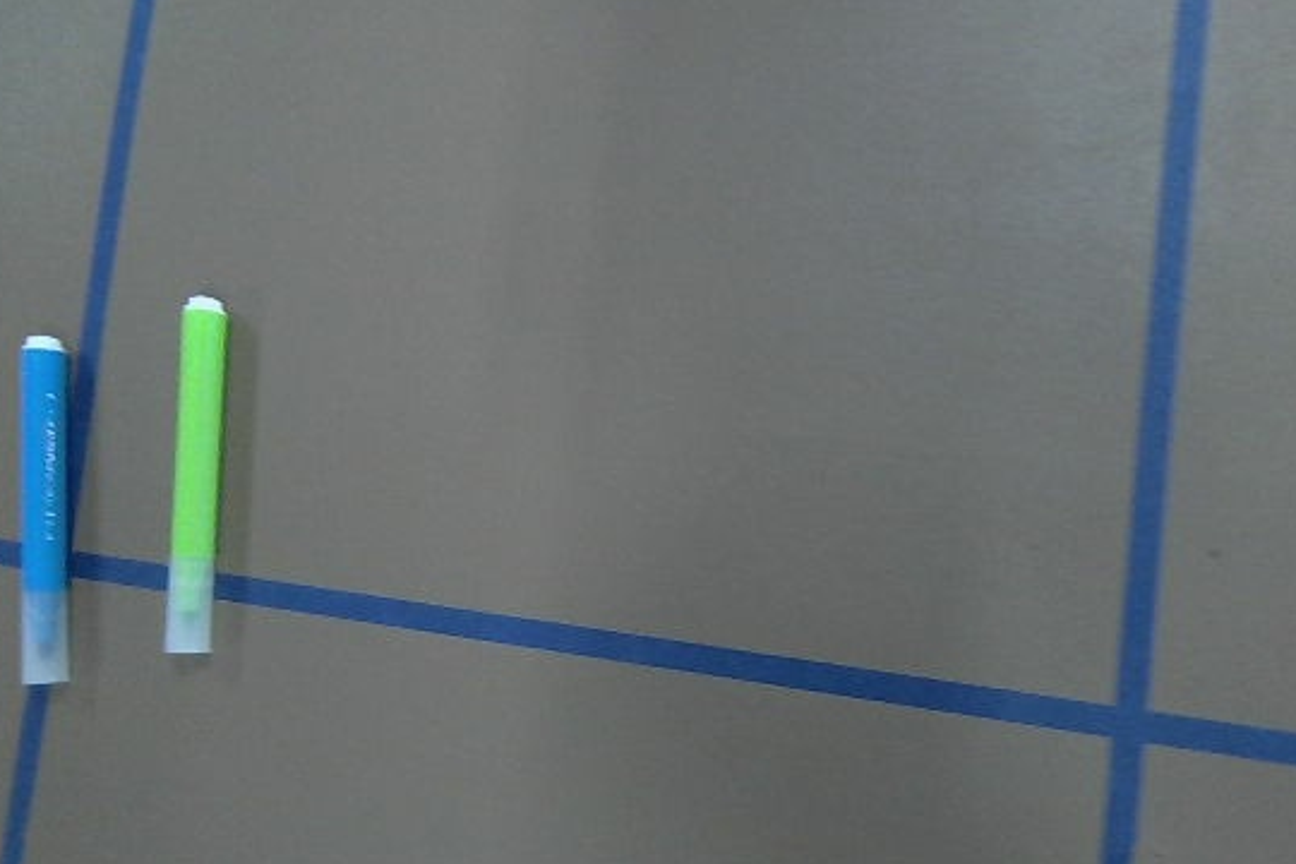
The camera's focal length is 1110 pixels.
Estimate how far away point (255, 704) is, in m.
0.411
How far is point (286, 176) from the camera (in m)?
0.429
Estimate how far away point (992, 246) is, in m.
0.372
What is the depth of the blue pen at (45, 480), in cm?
42.8
